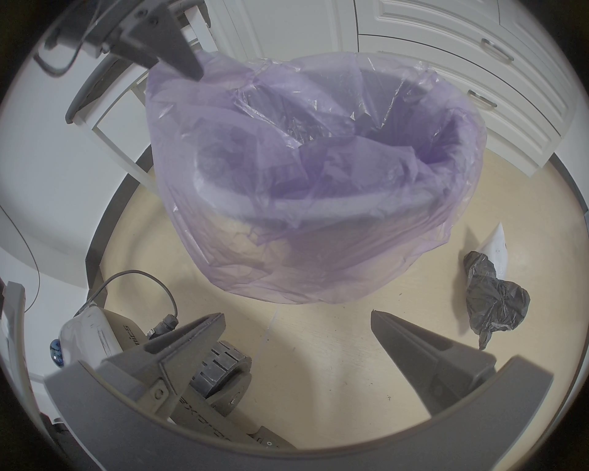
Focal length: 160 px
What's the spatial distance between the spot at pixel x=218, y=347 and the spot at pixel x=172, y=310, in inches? 8.9
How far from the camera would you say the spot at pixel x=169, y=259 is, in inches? 14.8
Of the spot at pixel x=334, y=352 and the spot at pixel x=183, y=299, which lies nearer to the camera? spot at pixel x=334, y=352
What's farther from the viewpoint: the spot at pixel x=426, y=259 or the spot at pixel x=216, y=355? spot at pixel x=426, y=259
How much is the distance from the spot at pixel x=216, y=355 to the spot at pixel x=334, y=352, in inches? 7.2
